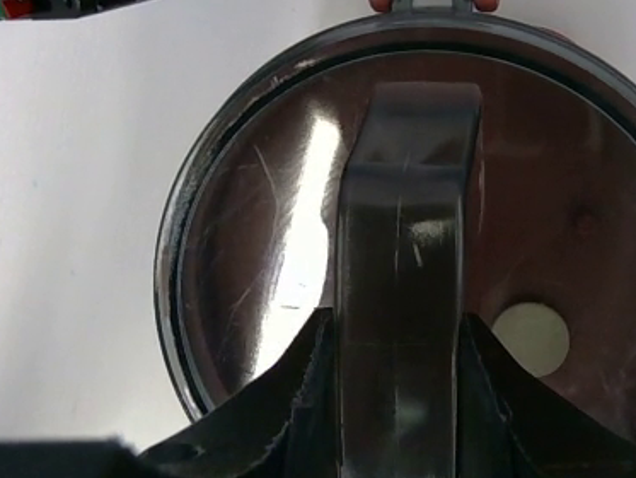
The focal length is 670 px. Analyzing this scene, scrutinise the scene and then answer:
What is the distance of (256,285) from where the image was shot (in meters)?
0.177

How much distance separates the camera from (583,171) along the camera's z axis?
0.514ft

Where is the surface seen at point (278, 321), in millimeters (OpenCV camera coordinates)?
(-10, 22, 177)

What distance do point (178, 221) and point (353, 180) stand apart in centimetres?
6.8

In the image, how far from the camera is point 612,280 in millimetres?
161

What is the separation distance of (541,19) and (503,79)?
0.163 meters

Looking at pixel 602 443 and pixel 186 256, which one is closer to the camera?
pixel 602 443

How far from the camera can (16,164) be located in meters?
0.398

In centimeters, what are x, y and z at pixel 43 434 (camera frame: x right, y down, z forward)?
(-17.2, 12.4, 44.6)

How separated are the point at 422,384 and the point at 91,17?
12.03 inches

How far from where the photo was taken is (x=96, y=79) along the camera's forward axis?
1.211 ft

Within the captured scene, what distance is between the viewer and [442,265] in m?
0.123

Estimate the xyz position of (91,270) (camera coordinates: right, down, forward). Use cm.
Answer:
(-12.8, 1.8, 40.2)

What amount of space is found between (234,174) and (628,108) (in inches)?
3.85

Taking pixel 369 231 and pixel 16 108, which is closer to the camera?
pixel 369 231

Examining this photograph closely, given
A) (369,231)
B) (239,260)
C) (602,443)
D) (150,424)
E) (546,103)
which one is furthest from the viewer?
(150,424)

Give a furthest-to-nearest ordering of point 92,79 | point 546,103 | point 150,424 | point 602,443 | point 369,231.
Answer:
point 150,424 > point 92,79 > point 546,103 > point 369,231 > point 602,443

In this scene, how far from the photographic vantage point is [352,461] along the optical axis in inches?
5.24

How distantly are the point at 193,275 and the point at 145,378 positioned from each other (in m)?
0.250

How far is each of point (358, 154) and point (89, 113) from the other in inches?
11.03

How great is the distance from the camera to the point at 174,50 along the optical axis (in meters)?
0.351

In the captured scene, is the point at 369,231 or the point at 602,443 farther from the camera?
the point at 369,231

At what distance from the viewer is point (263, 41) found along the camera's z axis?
1.102 feet
